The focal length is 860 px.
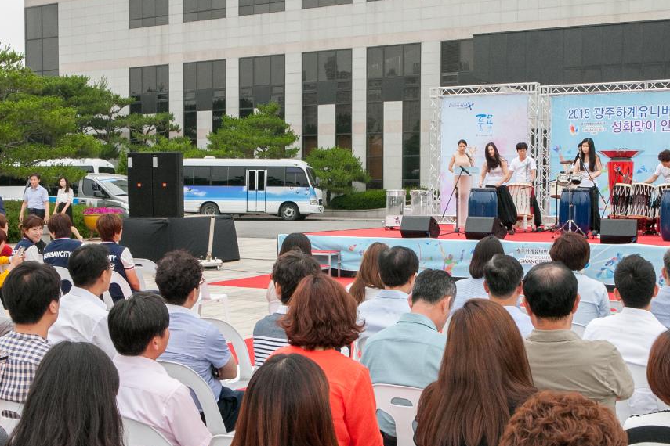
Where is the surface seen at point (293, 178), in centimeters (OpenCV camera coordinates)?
(-146, -156, 3053)

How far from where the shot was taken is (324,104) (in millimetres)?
37754

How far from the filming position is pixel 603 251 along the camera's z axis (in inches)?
441

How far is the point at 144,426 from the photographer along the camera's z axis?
10.1 ft

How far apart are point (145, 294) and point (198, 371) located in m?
0.79

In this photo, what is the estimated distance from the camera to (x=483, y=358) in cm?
276

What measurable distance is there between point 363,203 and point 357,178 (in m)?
1.65

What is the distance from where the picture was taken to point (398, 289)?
4.84m

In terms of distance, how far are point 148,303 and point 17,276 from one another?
2.77 feet

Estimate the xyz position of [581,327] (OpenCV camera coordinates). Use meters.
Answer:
(1.58, 0.67, 5.41)

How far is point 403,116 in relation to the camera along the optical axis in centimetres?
3611

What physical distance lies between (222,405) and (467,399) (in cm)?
184

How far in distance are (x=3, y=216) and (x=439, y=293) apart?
19.9ft

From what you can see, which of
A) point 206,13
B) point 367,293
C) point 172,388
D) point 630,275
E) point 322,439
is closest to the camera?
point 322,439

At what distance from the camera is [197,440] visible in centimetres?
322

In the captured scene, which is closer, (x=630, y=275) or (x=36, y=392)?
(x=36, y=392)

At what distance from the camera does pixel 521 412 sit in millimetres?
1738

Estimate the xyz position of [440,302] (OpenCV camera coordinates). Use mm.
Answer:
(493, 373, 3996)

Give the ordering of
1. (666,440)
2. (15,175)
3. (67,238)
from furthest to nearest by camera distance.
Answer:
(15,175)
(67,238)
(666,440)

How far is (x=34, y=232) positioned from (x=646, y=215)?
9760 millimetres

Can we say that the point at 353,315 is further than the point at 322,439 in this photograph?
Yes

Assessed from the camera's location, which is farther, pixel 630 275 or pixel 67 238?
pixel 67 238

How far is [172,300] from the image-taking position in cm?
458
